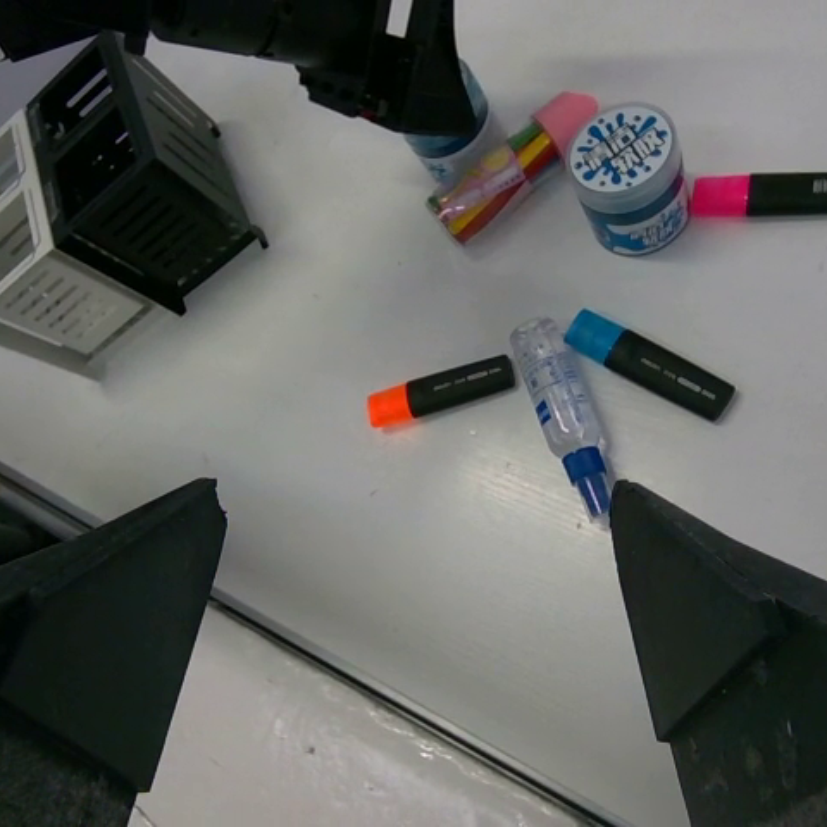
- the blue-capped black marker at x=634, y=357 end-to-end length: 10.3 centimeters.
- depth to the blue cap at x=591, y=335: 41.7 centimeters.
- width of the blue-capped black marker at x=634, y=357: 2.5 centimeters.
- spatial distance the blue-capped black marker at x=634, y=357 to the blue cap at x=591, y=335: 3.1 centimeters.
